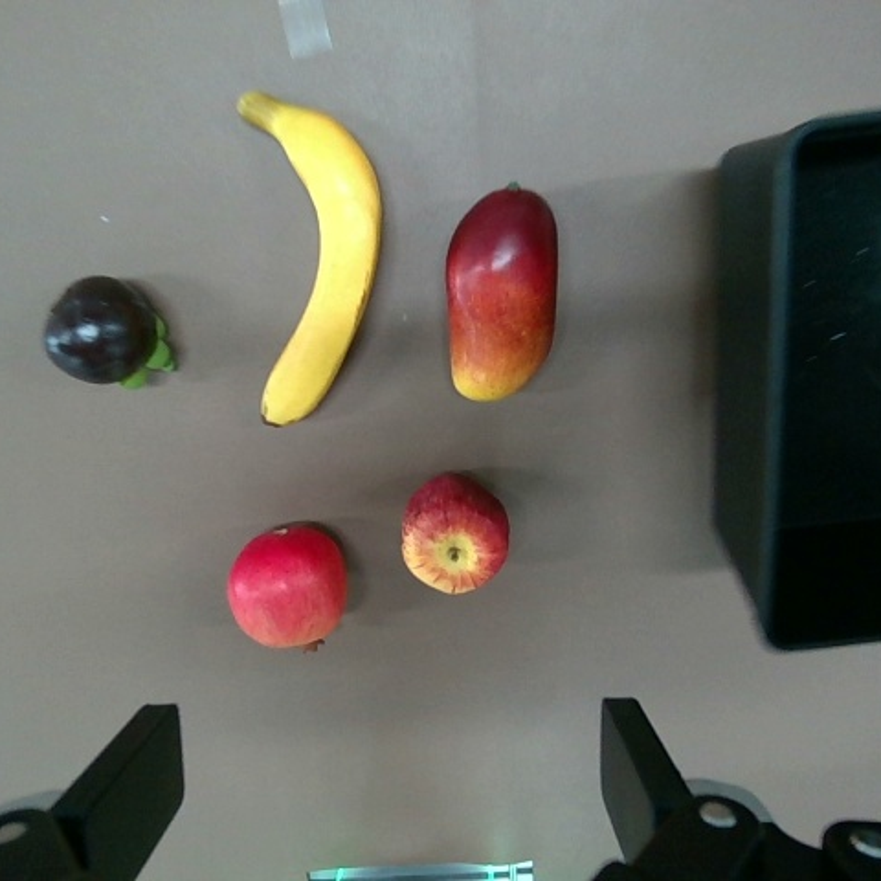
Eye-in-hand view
Is the apple at pixel (454, 522) small enough across to fit a 10 cm opening?
Answer: Yes
